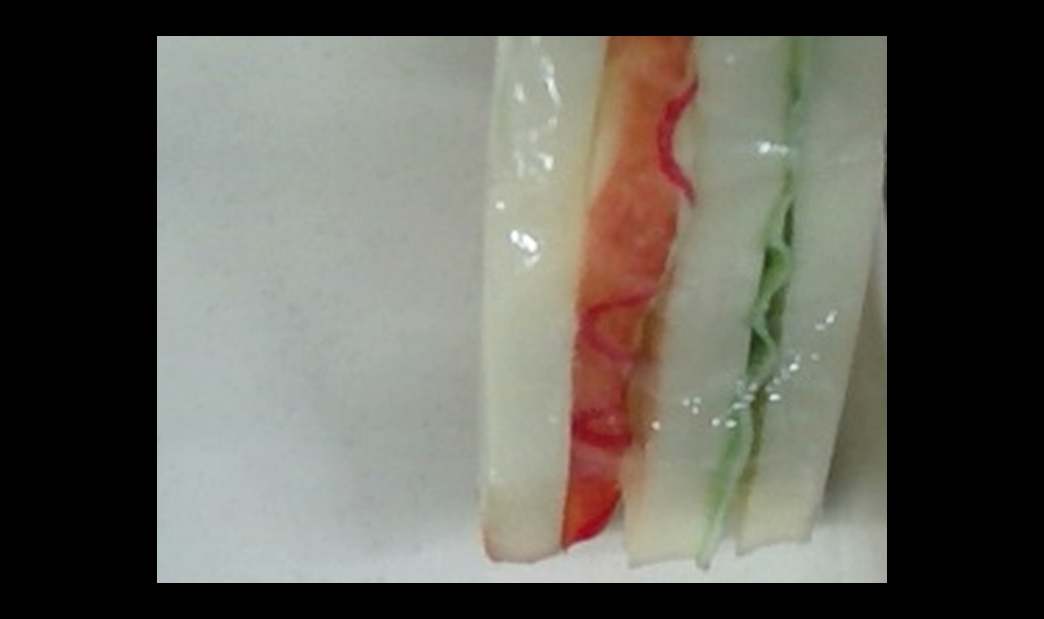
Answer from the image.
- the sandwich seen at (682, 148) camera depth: 12 cm.
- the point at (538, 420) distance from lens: 14 cm.
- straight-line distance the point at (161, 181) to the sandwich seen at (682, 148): 12 cm.
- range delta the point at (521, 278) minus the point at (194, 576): -5 cm.
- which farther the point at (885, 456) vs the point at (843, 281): The point at (885, 456).
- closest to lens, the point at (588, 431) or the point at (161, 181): The point at (588, 431).
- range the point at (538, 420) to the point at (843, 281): 4 cm.
